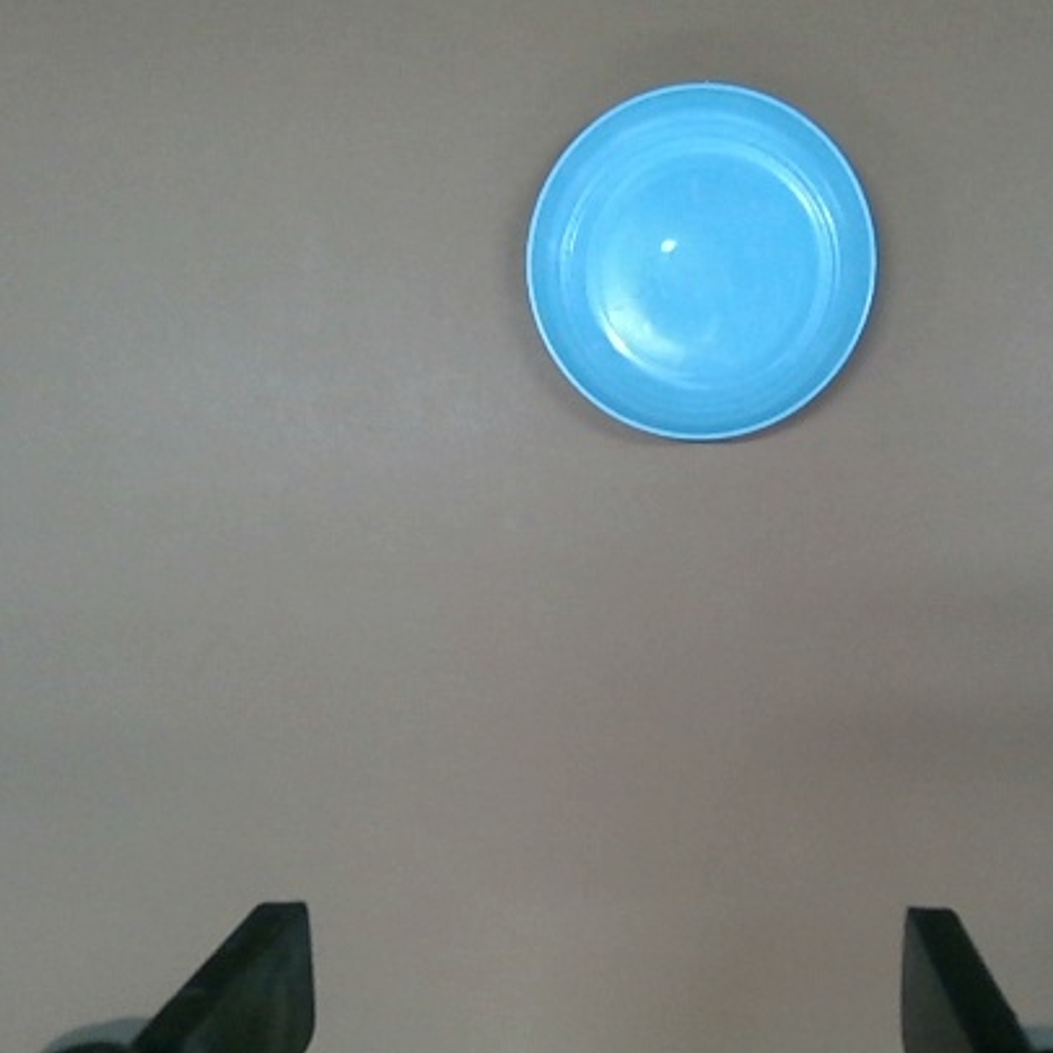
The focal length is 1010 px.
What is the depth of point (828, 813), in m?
0.631
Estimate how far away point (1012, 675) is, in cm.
62.0
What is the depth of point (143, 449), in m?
0.616
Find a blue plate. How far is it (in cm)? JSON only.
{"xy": [704, 229], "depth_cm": 58.7}
